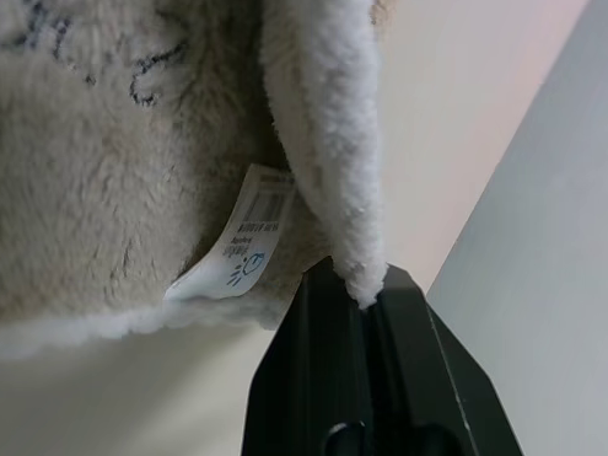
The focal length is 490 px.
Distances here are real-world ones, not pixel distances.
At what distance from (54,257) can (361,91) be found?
0.156 ft

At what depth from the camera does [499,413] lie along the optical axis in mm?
65

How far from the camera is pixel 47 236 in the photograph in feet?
0.209

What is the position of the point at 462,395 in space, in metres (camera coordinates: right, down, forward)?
(0.021, 0.022, 0.064)

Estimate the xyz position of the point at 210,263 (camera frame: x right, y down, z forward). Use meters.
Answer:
(-0.017, 0.007, 0.090)

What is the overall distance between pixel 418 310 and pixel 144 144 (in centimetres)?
4.7

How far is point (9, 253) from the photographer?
61 mm

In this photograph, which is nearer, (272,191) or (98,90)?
(98,90)

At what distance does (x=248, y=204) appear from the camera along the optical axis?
8.7 cm

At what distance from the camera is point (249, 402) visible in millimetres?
65

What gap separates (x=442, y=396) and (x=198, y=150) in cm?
5.0

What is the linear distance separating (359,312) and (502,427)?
0.078ft

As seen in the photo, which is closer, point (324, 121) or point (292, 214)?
point (324, 121)

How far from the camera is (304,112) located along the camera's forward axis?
6.9cm

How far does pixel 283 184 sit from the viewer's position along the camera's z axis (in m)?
0.089

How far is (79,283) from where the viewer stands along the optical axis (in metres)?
0.070

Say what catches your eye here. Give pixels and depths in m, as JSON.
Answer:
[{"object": "white edging", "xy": [331, 110], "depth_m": 0.064}, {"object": "small white label", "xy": [236, 252], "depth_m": 0.092}]
